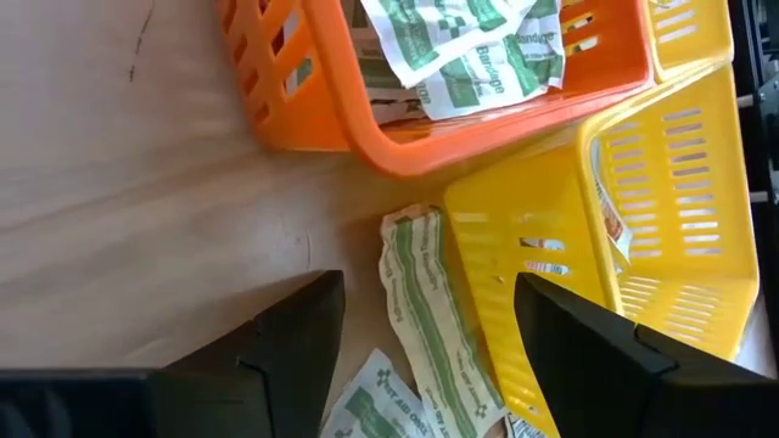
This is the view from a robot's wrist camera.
Operator: Which sideways move, left or right, lines the gripper up with the yellow basket @ (666, 134)?
Robot: right
Operator: which way should the gripper go, right or left, to give the orange basket @ (318, 119) more room?
Robot: right
Operator: The yellow basket @ (666, 134) is the target. Which way does the green-and-white packet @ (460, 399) have to move in the image to reach it, right or left?
Robot: right
Operator: What depth direction, closer to the camera or farther from it, takes the orange basket @ (318, 119) to the yellow basket @ (666, 134)?
Robot: farther
Operator: For the green-and-white packet to reach the orange basket @ (318, 119), which depth direction relative to the camera is needed: farther or closer?
Robot: closer
